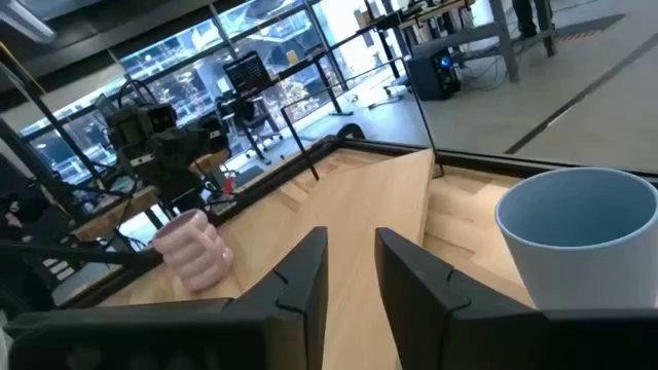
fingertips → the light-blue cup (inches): 7.7
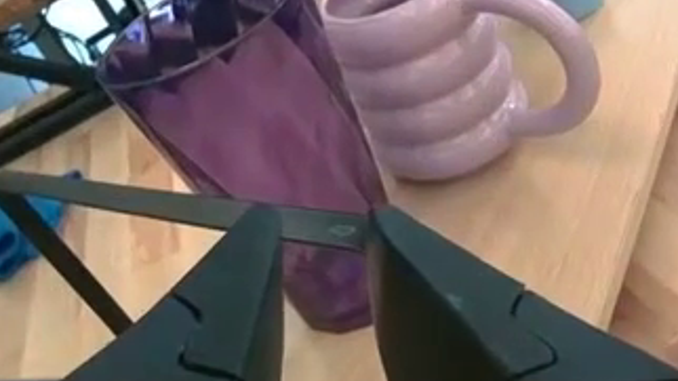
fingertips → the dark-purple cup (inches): 4.7
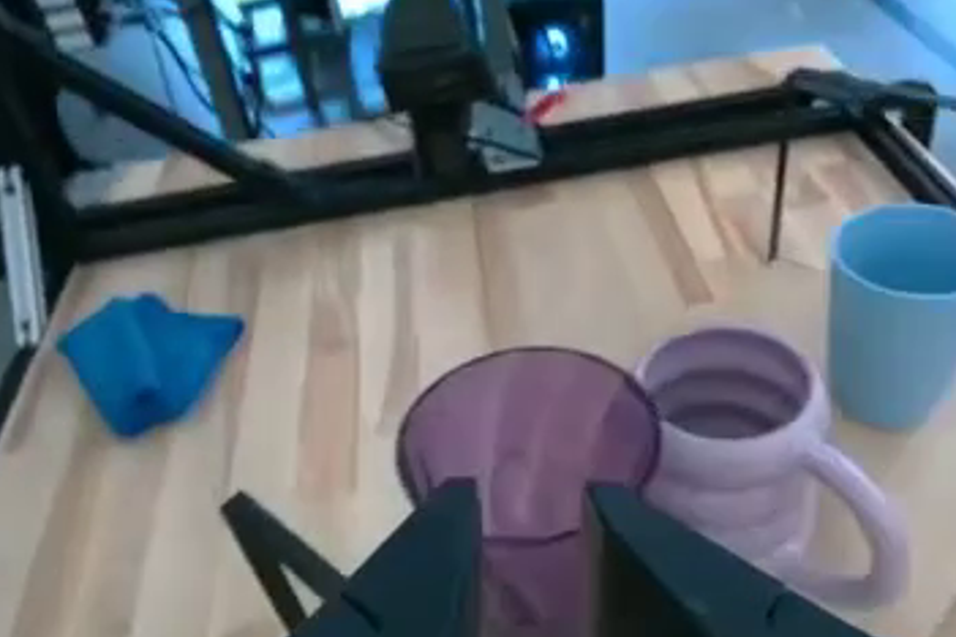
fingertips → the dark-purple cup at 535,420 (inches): 8.5
